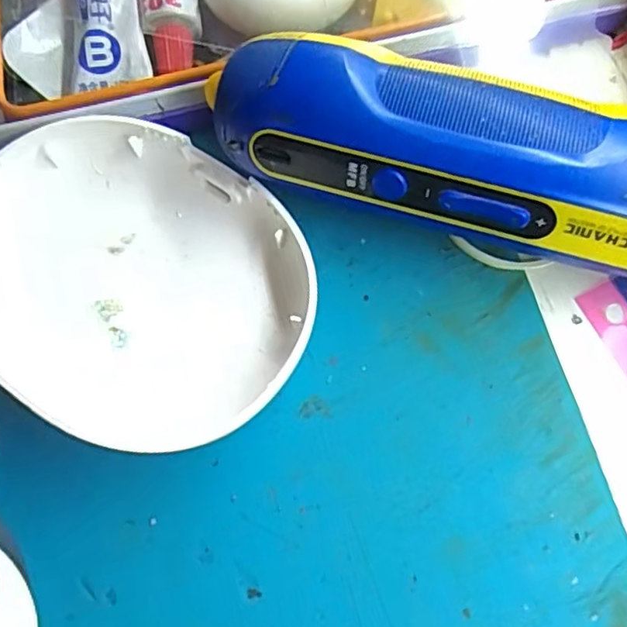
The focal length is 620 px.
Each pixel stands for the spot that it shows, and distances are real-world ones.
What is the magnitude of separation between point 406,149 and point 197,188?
0.059 m

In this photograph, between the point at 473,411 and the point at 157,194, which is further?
the point at 157,194

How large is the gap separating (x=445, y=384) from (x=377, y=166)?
2.00 inches

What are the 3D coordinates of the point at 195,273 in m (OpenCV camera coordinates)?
(-0.028, -0.010, 0.150)

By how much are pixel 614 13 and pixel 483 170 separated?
0.086 metres

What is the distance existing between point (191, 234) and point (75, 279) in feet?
0.092

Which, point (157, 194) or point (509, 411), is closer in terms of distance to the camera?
point (509, 411)

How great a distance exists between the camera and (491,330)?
14.1 cm

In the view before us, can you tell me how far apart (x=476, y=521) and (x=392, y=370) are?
0.035m

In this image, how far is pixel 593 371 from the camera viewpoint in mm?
137

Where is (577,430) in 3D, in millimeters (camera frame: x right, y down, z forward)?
(56, 25, 131)

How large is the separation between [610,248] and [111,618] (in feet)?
0.397

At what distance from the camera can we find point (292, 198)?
0.139 meters

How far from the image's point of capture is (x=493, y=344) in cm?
14.0

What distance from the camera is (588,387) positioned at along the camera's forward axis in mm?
136

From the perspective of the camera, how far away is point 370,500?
0.132 metres

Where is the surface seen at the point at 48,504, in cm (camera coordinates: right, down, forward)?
(-5.2, 3.7, 13.0)

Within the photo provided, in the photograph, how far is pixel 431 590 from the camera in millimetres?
125

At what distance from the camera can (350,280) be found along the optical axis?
5.80 inches

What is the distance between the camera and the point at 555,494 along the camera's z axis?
0.419 feet

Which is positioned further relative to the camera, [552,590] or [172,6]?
[172,6]
